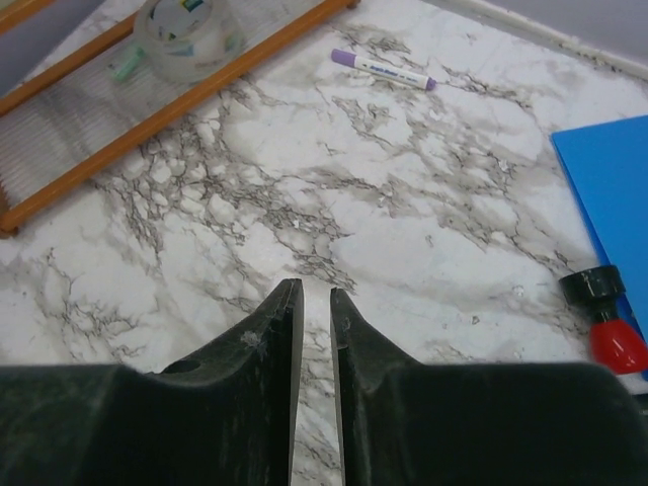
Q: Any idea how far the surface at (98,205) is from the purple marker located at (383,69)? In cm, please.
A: 35.0 cm.
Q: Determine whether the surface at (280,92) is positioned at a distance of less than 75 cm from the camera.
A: Yes.
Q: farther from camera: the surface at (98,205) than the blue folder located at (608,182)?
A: Yes.
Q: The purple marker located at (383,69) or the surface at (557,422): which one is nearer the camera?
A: The surface at (557,422).
